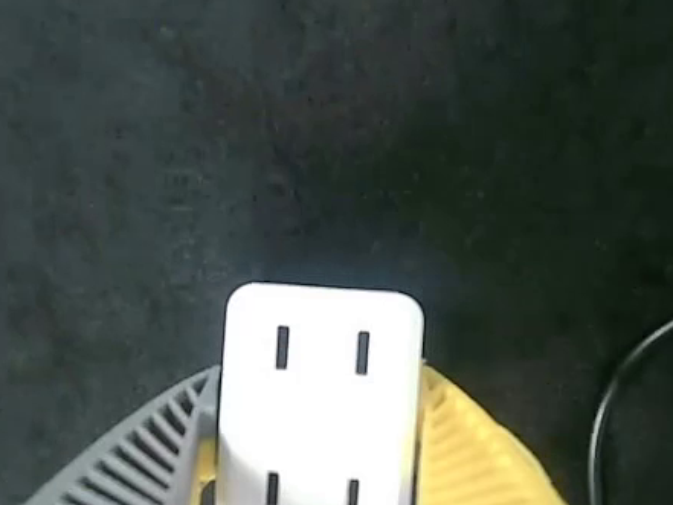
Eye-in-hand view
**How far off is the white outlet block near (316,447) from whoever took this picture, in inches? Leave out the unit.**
4.4

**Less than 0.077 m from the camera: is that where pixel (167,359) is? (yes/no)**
No.

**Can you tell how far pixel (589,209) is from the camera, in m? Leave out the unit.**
0.140

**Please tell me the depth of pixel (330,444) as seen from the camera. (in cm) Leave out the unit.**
11.3

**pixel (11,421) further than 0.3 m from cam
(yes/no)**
No.

